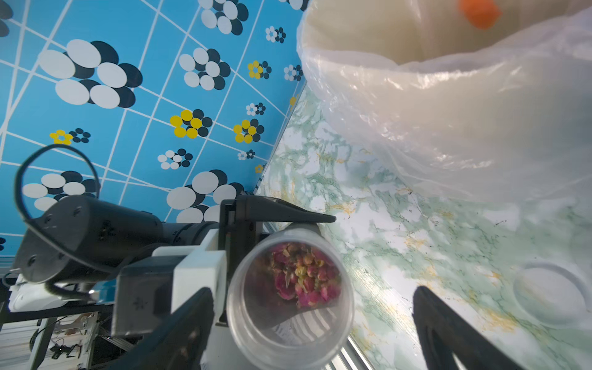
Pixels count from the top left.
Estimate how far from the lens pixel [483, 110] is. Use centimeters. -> Approx. 10.0 cm.
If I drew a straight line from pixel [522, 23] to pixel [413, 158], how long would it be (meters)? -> Approx. 0.210 m.
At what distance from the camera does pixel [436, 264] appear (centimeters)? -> Approx. 30.5 cm.
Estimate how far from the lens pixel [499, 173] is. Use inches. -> Approx. 4.7 in.
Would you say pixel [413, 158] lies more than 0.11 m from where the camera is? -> Yes.
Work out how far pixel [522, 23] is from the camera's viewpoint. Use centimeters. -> Approx. 21.2 cm.
